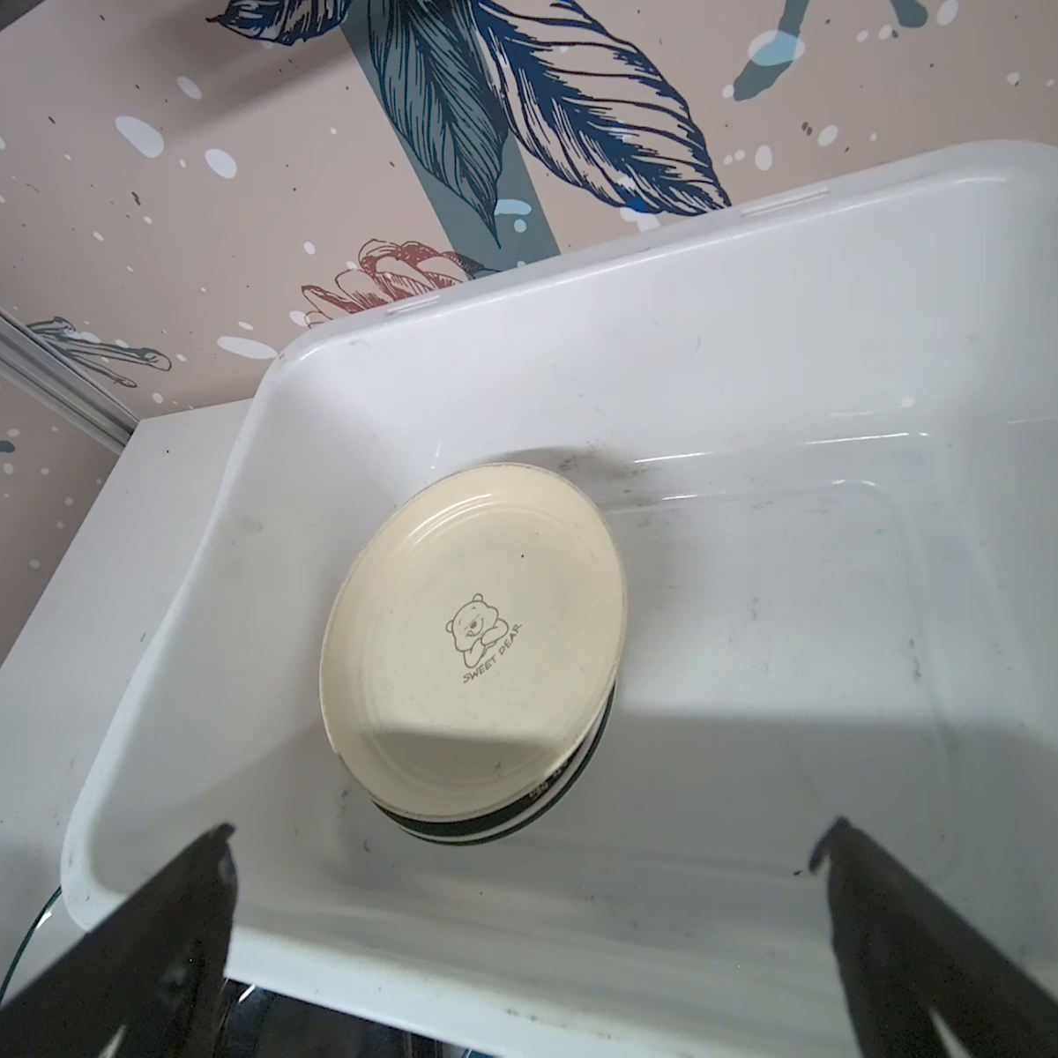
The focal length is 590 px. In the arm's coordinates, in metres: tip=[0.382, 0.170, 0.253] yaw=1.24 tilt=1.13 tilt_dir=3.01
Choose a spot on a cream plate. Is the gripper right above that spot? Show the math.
Cream plate: at (473, 637)
Going straight down, the gripper lands at: (730, 930)
Gap right in the image: about -0.114 m
Gap up in the image: about 0.139 m
Image right, in the arm's axes = (cos(yaw), sin(yaw)) = (cos(1.24), sin(1.24)) = (0.325, 0.946)
Image up, in the arm's axes = (-sin(yaw), cos(yaw)) = (-0.946, 0.325)
Move = gap right * image right + gap up * image up = -0.114 * (0.325, 0.946) + 0.139 * (-0.946, 0.325) = (-0.169, -0.063) m
Goal = tip + move = (0.382, 0.170) + (-0.169, -0.063) = (0.213, 0.107) m
Distance to move = sqrt((-0.169)^2 + (-0.063)^2) = 0.180 m
Lined up (within 0.02 m)? 0.180 >= 0.02, so no
